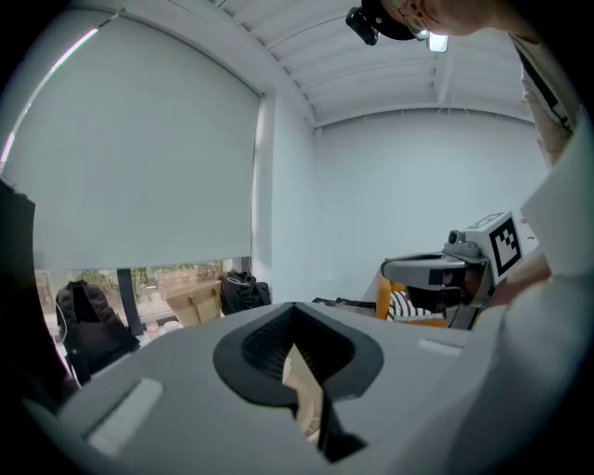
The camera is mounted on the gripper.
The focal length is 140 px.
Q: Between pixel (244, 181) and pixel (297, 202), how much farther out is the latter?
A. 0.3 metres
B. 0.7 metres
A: A. 0.3 metres
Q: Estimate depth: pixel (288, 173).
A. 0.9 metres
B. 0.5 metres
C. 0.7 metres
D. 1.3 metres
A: D. 1.3 metres
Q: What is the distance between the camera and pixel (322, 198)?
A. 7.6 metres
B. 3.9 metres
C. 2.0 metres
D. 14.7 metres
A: C. 2.0 metres
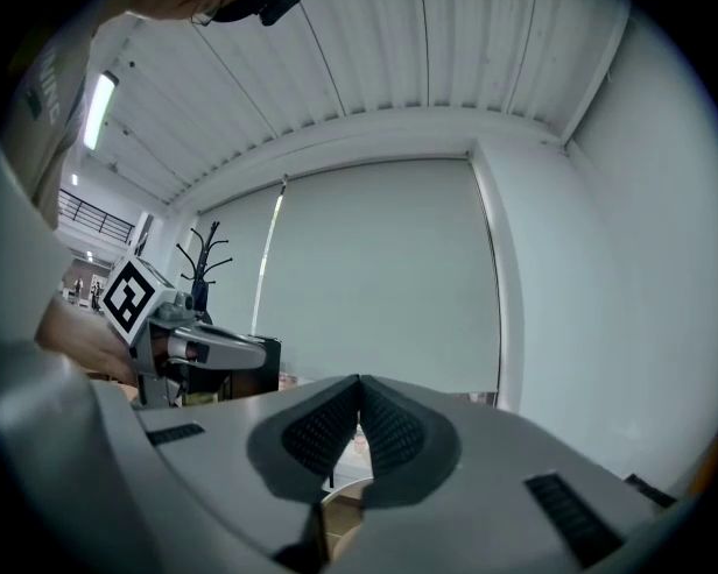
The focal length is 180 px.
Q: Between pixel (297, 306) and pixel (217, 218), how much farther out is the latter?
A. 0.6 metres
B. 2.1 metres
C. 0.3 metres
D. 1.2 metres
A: A. 0.6 metres
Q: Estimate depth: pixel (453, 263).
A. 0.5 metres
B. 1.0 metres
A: B. 1.0 metres
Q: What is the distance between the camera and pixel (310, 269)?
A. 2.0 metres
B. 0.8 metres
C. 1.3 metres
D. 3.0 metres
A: C. 1.3 metres
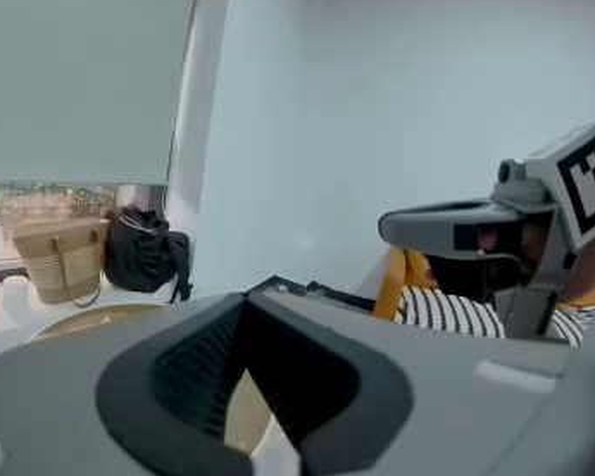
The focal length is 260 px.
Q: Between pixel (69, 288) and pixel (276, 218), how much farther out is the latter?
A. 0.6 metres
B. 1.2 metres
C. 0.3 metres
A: B. 1.2 metres
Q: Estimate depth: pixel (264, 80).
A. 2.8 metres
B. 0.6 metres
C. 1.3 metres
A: C. 1.3 metres
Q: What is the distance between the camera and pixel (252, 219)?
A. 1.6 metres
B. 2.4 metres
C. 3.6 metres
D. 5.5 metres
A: A. 1.6 metres
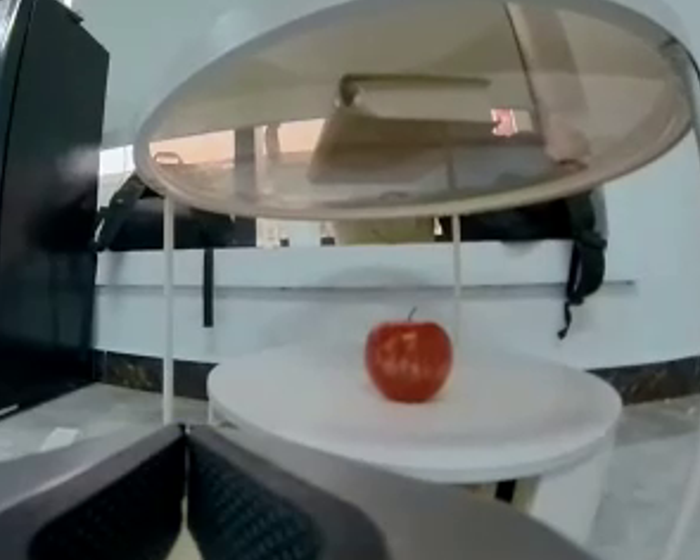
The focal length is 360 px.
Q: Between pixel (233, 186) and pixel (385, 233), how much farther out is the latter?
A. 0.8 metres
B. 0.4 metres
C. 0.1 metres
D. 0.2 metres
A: B. 0.4 metres
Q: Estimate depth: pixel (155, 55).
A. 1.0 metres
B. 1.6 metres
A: A. 1.0 metres
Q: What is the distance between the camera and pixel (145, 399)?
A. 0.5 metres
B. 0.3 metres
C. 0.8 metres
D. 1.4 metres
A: C. 0.8 metres
